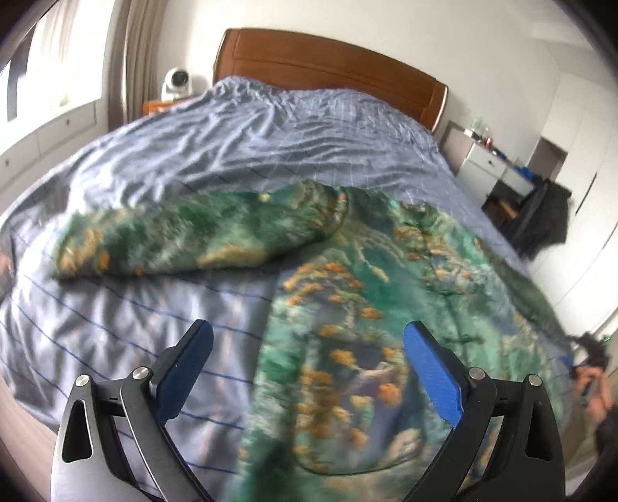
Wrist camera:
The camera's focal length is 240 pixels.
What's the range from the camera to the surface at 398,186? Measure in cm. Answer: 67.7
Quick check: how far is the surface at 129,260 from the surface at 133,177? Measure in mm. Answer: 282
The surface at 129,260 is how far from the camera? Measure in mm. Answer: 239
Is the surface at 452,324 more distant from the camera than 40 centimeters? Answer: no
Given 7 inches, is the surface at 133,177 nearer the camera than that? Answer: no
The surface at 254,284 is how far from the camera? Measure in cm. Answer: 28.7
